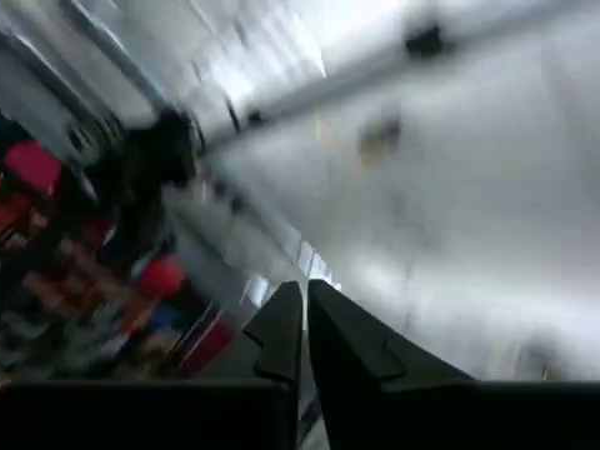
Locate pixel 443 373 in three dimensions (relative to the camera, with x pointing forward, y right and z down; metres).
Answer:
(0.062, 0.021, 0.022)

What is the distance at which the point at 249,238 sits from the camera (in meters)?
3.069

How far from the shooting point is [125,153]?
442mm

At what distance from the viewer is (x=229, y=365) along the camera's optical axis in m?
0.061

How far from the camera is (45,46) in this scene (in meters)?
2.654

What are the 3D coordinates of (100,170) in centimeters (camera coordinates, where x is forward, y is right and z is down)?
(43.4, -22.4, -6.1)

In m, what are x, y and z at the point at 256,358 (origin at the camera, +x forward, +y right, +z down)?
(0.064, -0.007, 0.021)

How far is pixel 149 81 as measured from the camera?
264.9 centimetres

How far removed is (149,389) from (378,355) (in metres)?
0.042

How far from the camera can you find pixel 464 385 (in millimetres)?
40

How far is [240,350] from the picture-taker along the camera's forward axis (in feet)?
0.218

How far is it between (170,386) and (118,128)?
1.542ft

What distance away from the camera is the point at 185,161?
1.577 feet

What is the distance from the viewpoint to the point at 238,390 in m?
0.034
